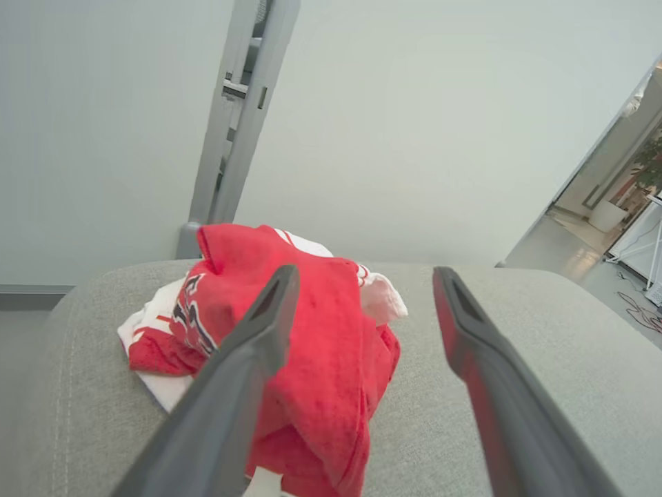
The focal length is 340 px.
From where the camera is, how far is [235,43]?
496 mm

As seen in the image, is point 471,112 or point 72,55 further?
point 471,112

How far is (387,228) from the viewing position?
0.857 m

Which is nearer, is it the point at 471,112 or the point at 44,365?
the point at 44,365

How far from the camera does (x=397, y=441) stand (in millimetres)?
266

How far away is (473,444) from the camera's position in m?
0.286

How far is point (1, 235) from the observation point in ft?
1.732

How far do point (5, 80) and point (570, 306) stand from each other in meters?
1.024

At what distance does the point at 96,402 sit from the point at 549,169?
1160 mm

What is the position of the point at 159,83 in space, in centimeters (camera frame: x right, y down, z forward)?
(-24.5, -23.6, 49.1)

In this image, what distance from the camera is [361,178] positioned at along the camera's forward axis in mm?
730

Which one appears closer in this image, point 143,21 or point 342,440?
point 342,440

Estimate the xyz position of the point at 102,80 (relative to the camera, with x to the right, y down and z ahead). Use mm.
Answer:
(-308, -227, 463)

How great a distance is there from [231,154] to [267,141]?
0.067 m

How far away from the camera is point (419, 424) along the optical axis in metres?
0.285

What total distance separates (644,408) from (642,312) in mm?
2766

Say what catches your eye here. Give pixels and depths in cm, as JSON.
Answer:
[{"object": "clothing", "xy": [319, 331], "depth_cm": 14.8}]

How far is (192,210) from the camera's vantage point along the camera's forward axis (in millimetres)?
628
